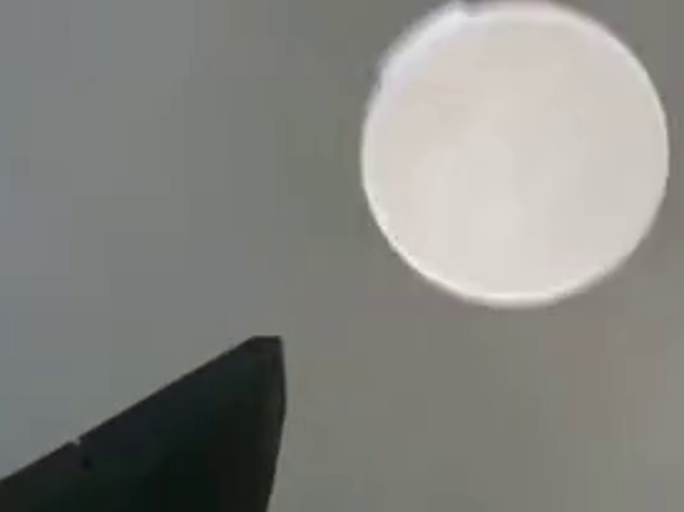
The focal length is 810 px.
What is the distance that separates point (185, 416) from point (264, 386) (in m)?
0.01

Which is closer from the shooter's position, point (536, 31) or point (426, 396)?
point (536, 31)

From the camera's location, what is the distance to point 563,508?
7.80 inches

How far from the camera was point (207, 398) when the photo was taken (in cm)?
8.6

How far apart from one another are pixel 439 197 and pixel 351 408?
0.351 ft

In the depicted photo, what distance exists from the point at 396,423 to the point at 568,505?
0.05m

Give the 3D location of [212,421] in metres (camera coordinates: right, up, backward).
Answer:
(-0.012, -0.016, -0.081)

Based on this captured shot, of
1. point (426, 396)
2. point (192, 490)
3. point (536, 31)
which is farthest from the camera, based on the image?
point (426, 396)

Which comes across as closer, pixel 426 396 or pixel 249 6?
pixel 249 6

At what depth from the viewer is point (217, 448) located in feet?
0.27

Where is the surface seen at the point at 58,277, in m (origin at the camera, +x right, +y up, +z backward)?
(-0.068, -0.005, -0.207)

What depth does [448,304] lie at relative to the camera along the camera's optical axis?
0.612 ft

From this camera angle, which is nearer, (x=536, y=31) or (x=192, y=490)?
(x=192, y=490)

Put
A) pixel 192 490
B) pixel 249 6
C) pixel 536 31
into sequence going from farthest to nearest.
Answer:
pixel 249 6 > pixel 536 31 > pixel 192 490

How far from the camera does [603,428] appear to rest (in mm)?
188

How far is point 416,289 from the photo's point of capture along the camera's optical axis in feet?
0.61

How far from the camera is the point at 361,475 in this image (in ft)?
0.68

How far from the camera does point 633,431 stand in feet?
0.61

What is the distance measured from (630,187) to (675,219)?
71mm

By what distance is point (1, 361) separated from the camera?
21.9 cm

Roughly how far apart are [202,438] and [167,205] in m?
0.12

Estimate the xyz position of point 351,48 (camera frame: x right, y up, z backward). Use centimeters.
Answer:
(0.2, 4.4, -17.1)

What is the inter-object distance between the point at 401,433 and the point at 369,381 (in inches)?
0.63
